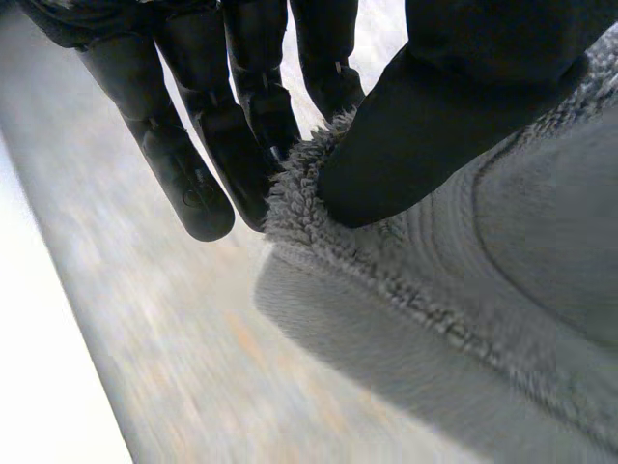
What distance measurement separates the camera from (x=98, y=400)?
571mm

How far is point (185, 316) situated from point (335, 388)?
262mm

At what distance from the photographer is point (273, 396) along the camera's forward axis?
0.533 m

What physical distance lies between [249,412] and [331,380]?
0.125 meters

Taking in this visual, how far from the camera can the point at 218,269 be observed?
2.059 feet

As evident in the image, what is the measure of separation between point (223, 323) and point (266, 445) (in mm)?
183

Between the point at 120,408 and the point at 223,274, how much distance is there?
25.2 centimetres

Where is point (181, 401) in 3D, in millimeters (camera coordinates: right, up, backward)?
(-190, -246, -556)

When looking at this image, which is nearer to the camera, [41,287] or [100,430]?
[100,430]

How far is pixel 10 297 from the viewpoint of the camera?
609 millimetres

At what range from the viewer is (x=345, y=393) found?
51.7 centimetres

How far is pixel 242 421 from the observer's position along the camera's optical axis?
52.8cm

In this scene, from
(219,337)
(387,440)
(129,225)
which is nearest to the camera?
(387,440)

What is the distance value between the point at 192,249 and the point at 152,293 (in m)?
0.098

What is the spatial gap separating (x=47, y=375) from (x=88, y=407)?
3.16 inches

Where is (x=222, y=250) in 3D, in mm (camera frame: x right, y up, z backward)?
(-147, -26, -639)

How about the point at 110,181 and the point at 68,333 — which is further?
the point at 110,181

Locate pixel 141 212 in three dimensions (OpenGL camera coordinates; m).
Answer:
(-0.314, 0.043, -0.704)

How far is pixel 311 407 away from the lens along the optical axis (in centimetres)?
51.9

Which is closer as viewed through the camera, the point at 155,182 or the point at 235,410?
the point at 235,410

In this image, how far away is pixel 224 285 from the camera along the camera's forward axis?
61.4cm

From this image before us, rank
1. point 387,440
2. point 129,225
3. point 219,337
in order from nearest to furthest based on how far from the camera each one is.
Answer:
point 387,440
point 219,337
point 129,225

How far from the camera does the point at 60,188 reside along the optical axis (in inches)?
30.22
